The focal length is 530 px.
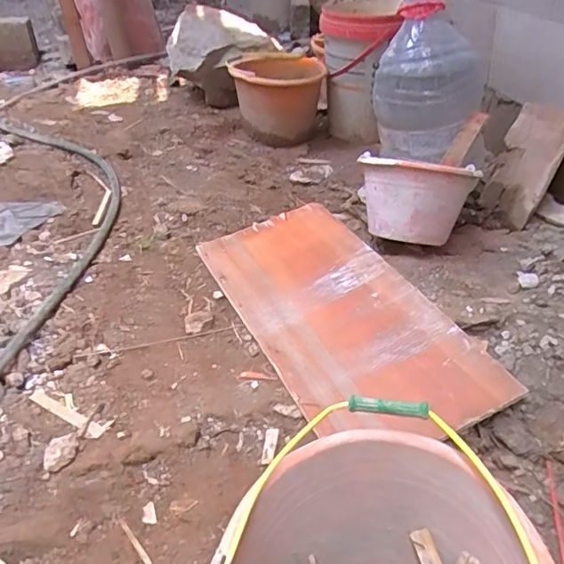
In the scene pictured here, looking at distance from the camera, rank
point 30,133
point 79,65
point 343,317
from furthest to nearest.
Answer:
point 79,65, point 30,133, point 343,317

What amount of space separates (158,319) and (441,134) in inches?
30.54

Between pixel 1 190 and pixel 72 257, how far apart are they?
513 mm

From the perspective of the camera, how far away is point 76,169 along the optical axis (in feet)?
5.316

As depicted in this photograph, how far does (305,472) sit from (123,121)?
1.605 meters

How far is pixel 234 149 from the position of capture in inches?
66.79

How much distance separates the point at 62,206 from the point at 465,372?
1.150 meters

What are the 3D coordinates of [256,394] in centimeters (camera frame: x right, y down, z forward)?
(-4.2, 18.5, 86.8)

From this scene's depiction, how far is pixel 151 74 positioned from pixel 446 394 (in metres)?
1.975

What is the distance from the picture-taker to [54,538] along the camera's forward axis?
74.0cm

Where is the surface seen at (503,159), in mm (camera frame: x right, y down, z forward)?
(555, -306, 1322)

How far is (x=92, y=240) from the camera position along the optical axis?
1.335 metres

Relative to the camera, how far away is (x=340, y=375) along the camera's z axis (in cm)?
85.8

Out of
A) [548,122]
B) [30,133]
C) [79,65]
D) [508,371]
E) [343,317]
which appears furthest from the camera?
[79,65]

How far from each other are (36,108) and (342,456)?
2153 mm

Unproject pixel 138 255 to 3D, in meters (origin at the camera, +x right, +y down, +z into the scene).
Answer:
(-0.340, -0.062, 1.252)

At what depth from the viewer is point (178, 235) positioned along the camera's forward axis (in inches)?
50.75

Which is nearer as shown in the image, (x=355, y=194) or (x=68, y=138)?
(x=355, y=194)

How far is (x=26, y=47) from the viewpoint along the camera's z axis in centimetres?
232.9

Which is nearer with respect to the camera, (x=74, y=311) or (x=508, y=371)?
(x=508, y=371)

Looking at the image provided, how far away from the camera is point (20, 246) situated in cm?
131.6

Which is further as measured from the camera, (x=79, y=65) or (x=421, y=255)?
(x=79, y=65)

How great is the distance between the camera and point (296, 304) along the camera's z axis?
1010 mm
